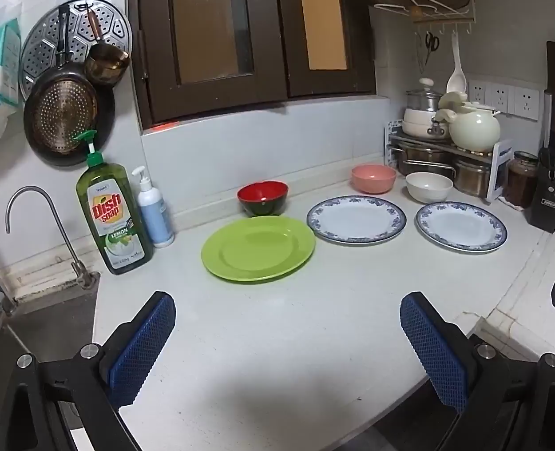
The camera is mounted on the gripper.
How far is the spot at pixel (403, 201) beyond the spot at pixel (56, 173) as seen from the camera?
0.195m.
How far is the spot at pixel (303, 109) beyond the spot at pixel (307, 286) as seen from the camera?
0.253m.
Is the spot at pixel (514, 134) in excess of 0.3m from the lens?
Yes.
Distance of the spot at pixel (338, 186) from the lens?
0.779m.
